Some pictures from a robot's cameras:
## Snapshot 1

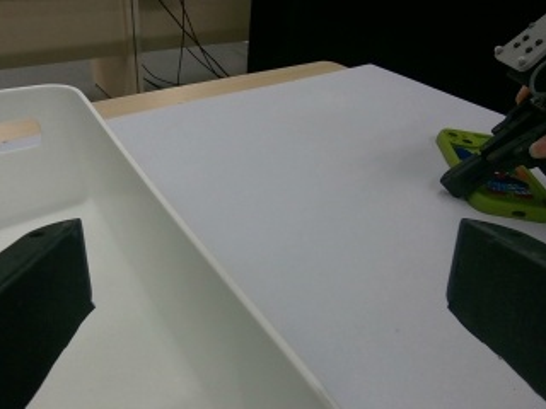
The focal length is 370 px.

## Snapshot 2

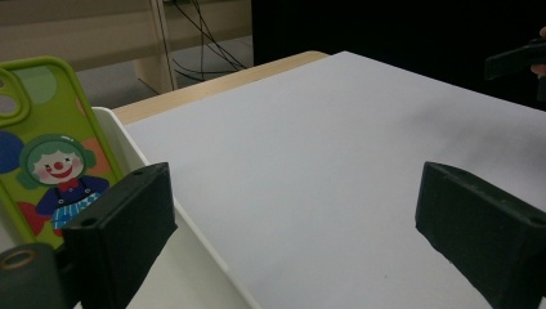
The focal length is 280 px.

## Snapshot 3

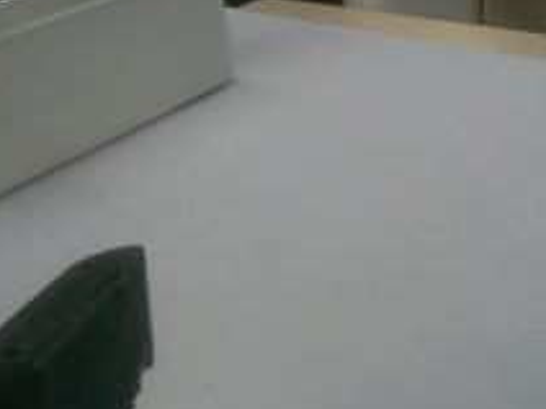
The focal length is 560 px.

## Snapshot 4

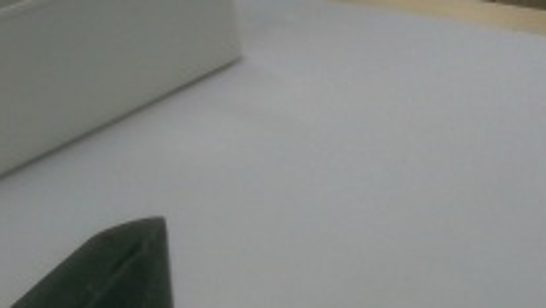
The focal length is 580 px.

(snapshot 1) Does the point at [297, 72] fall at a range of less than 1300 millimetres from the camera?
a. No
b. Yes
b
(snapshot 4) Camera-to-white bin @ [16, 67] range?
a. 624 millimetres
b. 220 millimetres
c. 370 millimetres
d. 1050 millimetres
c
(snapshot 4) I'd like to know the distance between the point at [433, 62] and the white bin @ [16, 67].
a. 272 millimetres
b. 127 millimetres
a
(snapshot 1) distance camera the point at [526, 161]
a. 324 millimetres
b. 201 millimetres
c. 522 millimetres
a
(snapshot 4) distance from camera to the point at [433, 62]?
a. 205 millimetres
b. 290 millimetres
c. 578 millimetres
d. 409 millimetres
d
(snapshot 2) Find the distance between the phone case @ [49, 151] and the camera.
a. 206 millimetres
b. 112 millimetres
a
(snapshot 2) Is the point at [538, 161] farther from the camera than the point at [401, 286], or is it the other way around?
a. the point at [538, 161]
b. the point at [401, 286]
a
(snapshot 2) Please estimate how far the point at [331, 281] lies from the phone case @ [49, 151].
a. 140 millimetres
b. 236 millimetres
b
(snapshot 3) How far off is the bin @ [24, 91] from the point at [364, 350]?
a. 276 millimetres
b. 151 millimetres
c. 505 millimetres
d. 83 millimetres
a
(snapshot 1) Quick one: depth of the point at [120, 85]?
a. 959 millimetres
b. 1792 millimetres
b
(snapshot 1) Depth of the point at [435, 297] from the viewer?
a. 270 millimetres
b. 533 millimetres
a
